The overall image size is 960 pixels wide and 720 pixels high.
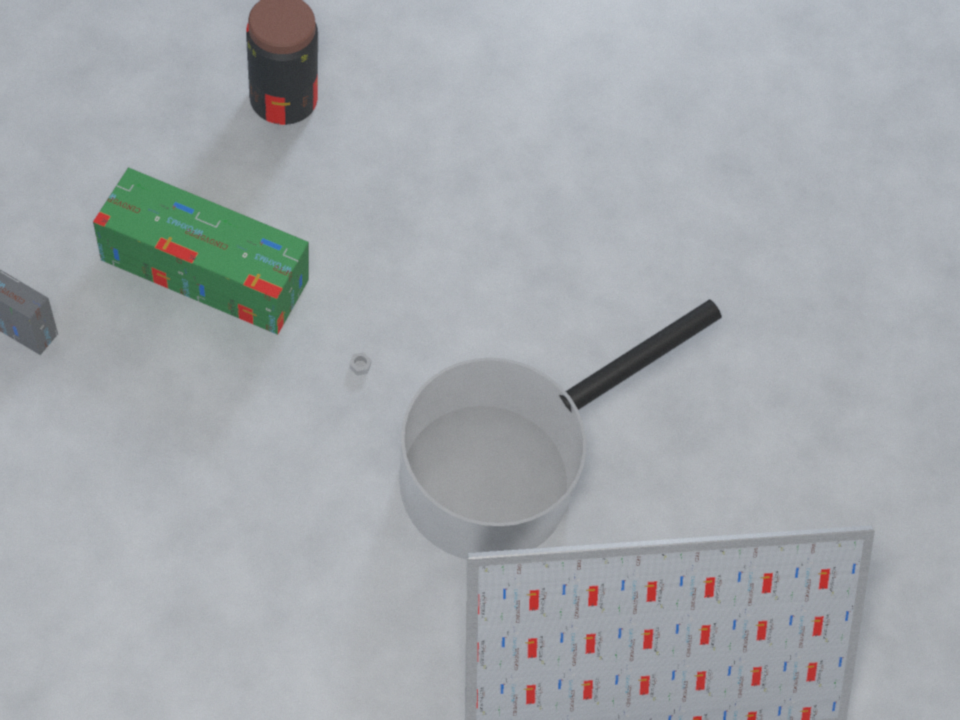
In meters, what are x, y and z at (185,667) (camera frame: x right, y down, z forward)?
(-0.264, 0.276, 1.533)

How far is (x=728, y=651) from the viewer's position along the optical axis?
1.487 meters

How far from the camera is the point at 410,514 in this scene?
1.609 m

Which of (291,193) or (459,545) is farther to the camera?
(291,193)

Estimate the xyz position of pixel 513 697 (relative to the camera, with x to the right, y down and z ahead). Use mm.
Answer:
(29, 292, 1479)

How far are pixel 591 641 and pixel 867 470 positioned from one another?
387 mm

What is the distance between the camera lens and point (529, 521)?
5.009 feet

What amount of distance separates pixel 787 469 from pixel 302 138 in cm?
61.3

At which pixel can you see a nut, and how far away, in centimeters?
(360,358), 168.9 centimeters

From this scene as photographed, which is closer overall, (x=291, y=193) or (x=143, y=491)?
(x=143, y=491)

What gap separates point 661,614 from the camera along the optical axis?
1.458m

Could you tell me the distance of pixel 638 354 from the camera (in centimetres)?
159.9

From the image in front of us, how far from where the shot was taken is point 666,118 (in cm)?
186.6

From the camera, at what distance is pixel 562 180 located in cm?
181.5

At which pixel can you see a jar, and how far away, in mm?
(282,60), 1715 mm

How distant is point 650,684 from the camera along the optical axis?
1493 millimetres

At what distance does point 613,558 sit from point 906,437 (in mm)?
433

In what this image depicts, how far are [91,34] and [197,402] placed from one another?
1.520 feet

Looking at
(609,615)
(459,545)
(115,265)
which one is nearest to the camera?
(609,615)
